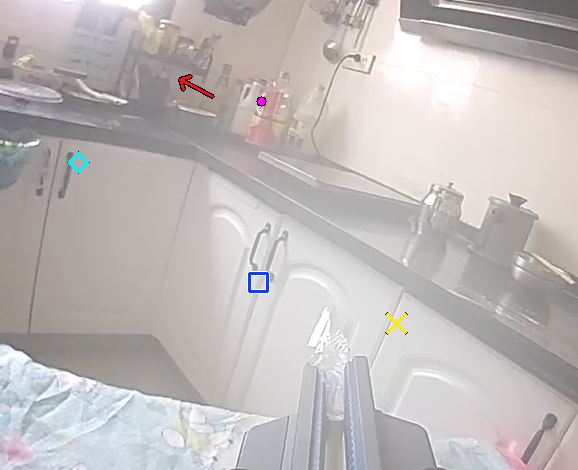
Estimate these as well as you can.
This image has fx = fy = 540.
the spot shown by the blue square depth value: 1.29 m.
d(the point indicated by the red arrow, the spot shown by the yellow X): 1.32 m.
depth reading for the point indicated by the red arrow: 1.89 m.
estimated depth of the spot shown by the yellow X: 0.97 m.
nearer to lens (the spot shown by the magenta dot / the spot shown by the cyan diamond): The spot shown by the cyan diamond.
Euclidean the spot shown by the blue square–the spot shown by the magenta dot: 0.81 m.
